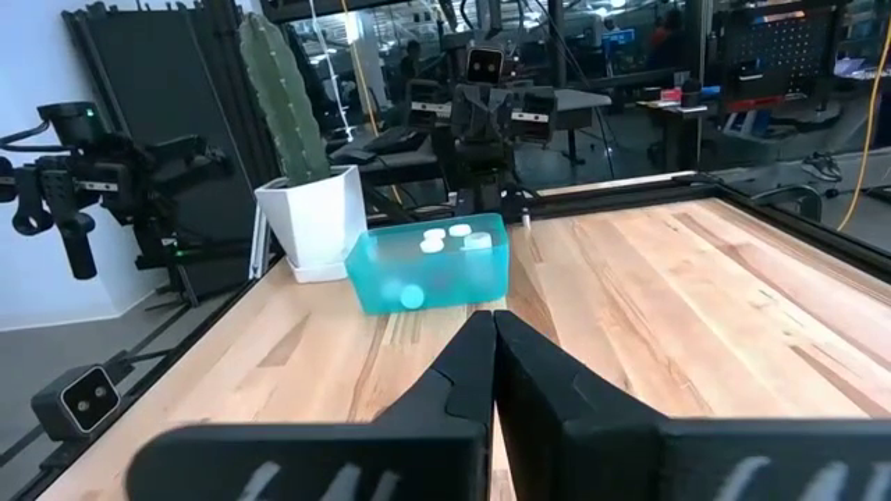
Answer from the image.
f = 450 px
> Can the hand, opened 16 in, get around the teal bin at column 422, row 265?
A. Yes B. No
A
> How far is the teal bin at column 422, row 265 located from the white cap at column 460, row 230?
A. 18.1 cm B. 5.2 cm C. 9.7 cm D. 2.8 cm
C
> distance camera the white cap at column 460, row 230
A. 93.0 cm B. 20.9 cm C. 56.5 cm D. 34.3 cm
C
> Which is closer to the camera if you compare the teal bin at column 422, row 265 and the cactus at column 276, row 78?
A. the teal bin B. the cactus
A
